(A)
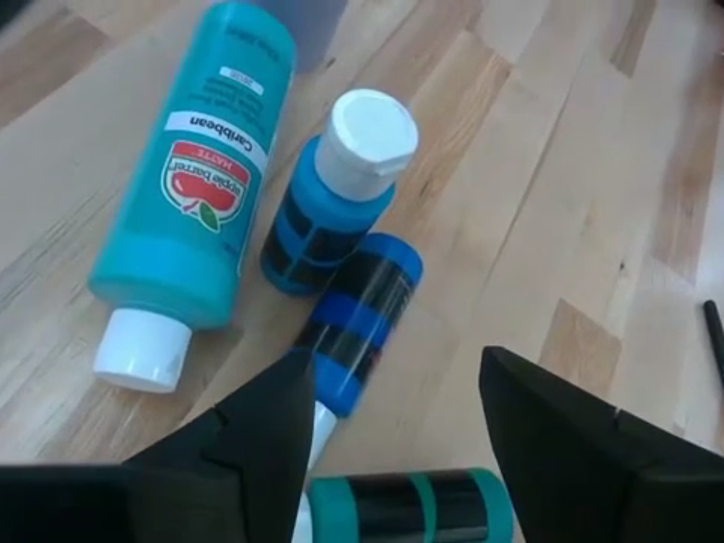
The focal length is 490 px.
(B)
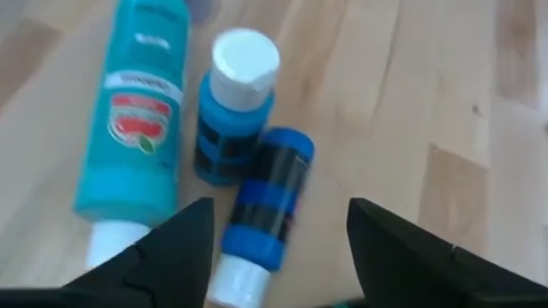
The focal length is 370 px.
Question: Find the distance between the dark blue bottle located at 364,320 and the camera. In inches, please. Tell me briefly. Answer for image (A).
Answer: Approximately 7.5 inches.

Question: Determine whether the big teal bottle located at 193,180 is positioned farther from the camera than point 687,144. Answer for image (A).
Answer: No.

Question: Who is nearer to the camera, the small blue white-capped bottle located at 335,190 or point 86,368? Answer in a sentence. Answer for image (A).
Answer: The small blue white-capped bottle located at 335,190 sits closer.

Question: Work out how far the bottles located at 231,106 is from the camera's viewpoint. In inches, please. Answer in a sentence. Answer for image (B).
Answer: It's roughly 6.1 inches from the lens.

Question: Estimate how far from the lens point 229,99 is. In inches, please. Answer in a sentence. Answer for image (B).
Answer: It's about 5.9 inches away.

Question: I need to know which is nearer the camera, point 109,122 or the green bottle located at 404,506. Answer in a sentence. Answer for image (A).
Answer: The closer one is the green bottle located at 404,506.

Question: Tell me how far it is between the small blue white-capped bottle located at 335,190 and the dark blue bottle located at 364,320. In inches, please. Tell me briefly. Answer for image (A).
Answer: 2.3 inches

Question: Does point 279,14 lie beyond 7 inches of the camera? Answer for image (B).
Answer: Yes.

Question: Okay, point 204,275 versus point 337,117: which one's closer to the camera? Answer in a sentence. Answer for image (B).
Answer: It's point 204,275.

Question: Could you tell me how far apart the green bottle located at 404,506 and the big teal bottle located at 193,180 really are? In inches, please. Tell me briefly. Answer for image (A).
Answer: Around 5.4 inches, point to point.

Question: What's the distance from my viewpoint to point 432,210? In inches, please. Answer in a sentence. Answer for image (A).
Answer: It's 10.5 inches away.

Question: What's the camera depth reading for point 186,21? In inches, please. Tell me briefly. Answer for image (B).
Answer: About 8.8 inches from the camera.

